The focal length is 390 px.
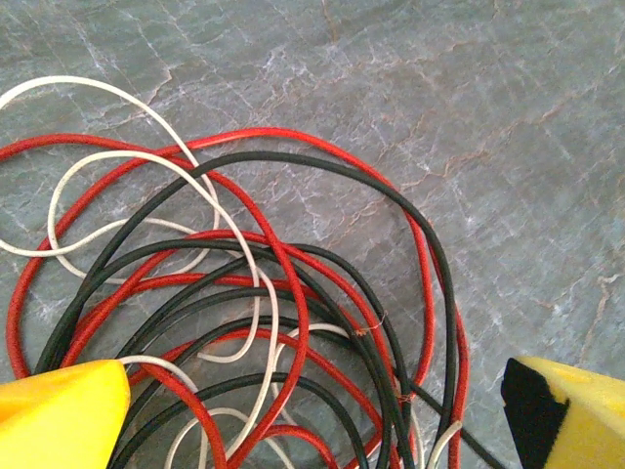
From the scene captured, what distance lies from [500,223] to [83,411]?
177 mm

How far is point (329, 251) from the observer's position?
148 mm

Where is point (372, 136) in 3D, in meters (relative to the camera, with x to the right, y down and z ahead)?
(0.029, -0.044, 0.172)

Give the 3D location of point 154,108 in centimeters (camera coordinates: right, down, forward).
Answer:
(-5.9, -4.9, 14.8)

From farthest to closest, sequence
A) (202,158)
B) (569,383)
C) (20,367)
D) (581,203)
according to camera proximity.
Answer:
1. (581,203)
2. (202,158)
3. (20,367)
4. (569,383)

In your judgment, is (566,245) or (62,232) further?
(566,245)

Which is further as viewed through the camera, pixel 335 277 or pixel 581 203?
pixel 581 203

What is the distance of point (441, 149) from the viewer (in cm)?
18.2

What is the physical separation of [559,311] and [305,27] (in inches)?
6.98

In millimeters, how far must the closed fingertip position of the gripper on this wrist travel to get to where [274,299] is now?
44

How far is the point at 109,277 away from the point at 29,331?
0.028 m

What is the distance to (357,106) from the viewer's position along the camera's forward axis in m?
0.174

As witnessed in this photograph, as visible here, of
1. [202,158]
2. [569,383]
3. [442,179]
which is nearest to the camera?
[569,383]

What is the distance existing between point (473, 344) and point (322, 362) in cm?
6.9

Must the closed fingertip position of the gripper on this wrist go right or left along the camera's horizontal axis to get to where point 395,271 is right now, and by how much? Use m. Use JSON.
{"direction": "right", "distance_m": 0.035}

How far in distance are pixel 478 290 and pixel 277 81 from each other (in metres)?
0.127

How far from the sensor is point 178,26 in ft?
0.519

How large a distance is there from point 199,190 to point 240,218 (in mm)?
23

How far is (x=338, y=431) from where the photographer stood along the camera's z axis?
139 millimetres

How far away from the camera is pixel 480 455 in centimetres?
15.0

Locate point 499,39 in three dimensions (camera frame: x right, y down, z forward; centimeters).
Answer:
(10.6, -10.8, 21.1)

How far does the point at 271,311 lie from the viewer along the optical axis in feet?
0.466

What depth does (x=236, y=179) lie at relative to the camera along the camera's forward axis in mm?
150

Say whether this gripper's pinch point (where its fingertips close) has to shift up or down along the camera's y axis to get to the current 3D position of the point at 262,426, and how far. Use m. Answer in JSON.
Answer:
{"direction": "down", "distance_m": 0.019}

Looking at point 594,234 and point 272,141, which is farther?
point 594,234

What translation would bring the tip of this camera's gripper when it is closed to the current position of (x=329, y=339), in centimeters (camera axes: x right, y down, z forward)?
(0.7, 0.5, 5.2)

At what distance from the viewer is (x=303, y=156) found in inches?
6.19
